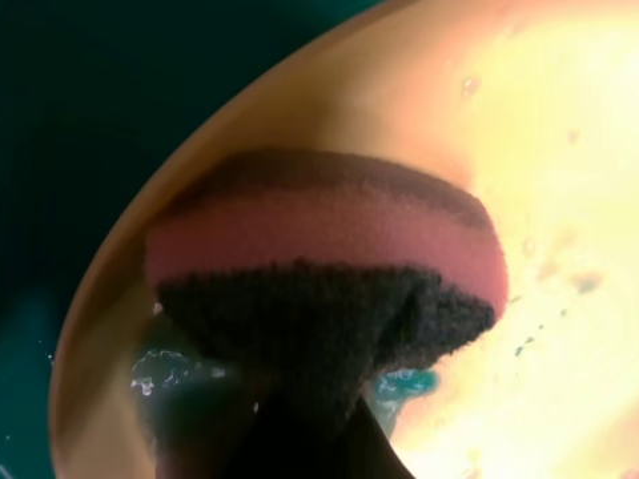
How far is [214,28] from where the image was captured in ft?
0.21

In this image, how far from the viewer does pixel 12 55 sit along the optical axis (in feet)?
0.20

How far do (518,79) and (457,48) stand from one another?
12 millimetres

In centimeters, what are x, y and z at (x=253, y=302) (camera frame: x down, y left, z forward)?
(1.0, 1.0, 6.8)

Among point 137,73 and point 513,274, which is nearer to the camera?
point 137,73

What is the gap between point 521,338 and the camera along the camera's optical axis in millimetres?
98

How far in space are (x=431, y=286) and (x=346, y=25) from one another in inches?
1.70

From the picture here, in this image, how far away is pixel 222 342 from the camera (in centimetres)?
7.1

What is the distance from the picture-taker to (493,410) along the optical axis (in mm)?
109

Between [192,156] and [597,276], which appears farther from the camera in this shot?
[597,276]

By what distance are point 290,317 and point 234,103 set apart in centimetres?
3.4

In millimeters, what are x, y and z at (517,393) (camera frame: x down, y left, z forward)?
(38, -49, 107)

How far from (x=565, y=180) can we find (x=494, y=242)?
0.057ft

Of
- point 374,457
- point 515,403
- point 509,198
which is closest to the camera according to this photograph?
point 374,457

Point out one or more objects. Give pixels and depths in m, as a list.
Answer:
- pink sponge [325, 253]: 0.067 m

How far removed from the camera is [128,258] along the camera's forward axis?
74 mm

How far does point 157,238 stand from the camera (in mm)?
71

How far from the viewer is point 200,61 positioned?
64 mm
